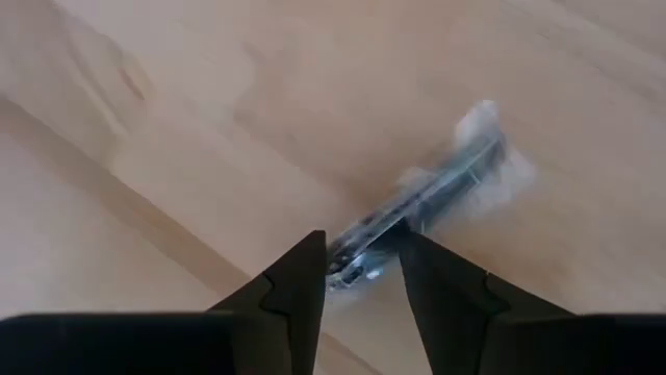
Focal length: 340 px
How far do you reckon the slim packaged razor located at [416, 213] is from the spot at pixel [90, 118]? 0.120 metres
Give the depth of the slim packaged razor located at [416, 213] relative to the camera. 0.106 metres
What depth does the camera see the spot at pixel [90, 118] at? 0.121 metres
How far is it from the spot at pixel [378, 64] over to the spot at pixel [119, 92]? 0.092 metres
